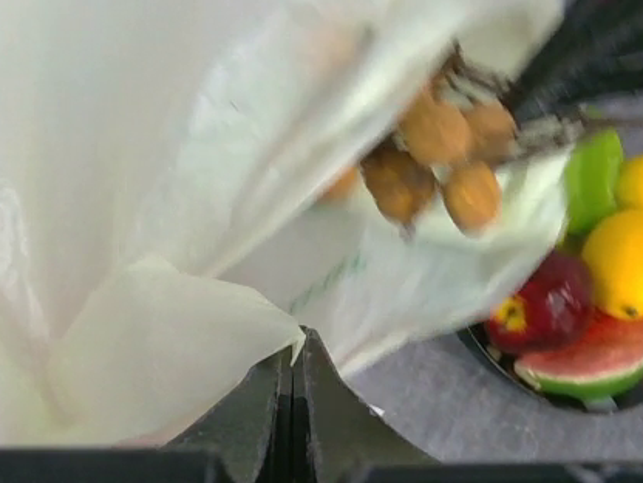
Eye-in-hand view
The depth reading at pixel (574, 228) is 45.4 centimetres.
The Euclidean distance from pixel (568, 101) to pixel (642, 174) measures 26.7 centimetres.
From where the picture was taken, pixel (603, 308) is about 42.5 centimetres away.
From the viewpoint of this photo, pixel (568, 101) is 22.8 centimetres away.
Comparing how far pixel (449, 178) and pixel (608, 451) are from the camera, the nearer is pixel (449, 178).
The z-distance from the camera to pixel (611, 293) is 41.1 centimetres.
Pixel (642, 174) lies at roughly 45.2 centimetres from the camera.
